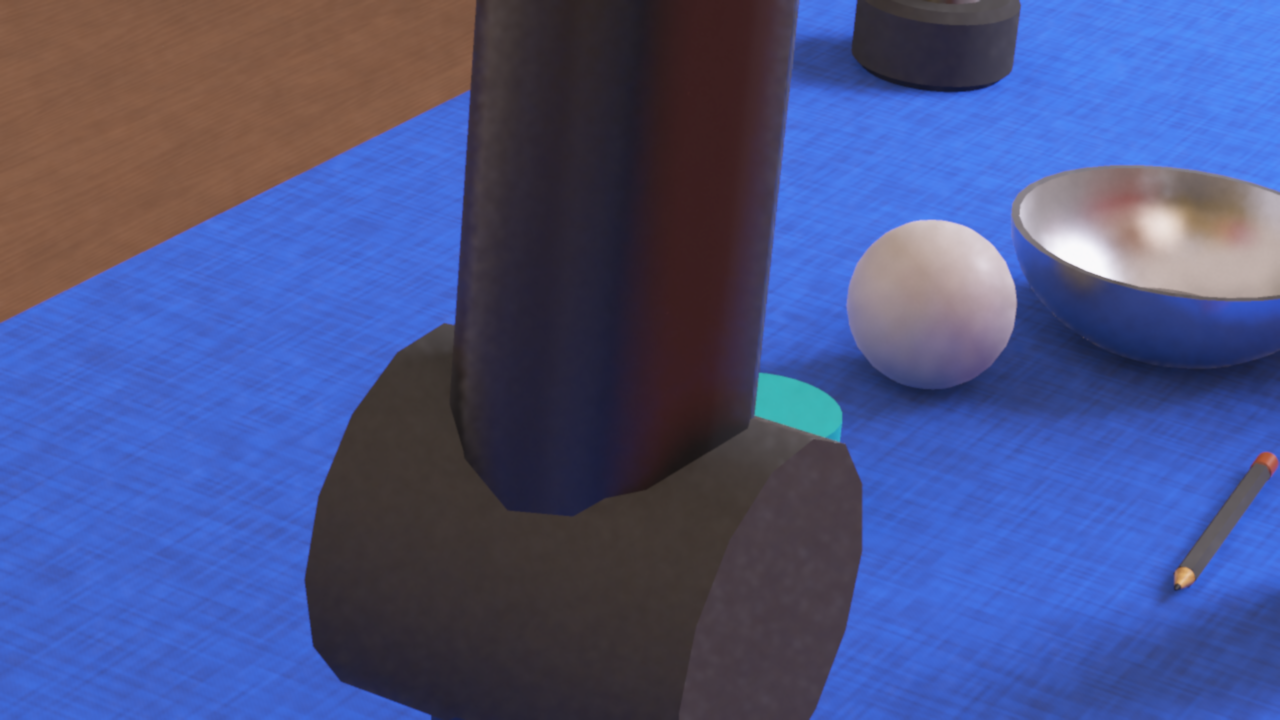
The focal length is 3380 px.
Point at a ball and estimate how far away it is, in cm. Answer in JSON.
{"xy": [931, 304], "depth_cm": 110.6}
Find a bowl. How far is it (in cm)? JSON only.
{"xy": [1155, 251], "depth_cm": 123.0}
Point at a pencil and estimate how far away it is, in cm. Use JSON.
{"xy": [1225, 520], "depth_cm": 105.4}
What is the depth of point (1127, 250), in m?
1.229
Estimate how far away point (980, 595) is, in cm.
101.2
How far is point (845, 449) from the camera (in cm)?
77.6
